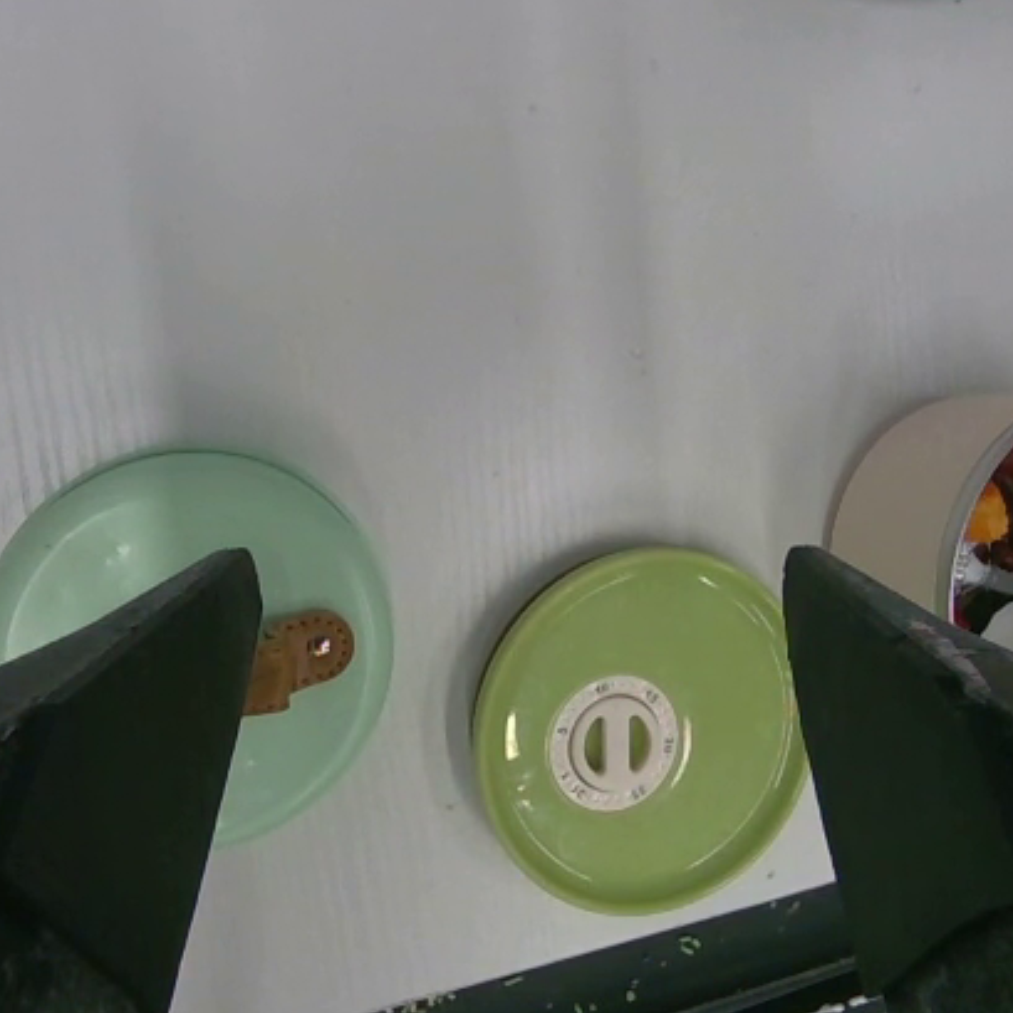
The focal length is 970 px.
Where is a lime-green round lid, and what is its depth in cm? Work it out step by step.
Position in the image: (640, 734)
Edges: (608, 557), (663, 907)
Size in pixels = √((663 − 608)² + (907 − 557)²) = 354 px
Real size ≈ 11.4 cm
Distance from the camera = focal length × real size ÷ size in pixels = 970 × 11.4 ÷ 354 = 31.2 cm
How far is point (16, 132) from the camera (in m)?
0.248
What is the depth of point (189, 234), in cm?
26.3
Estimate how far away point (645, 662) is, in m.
0.299
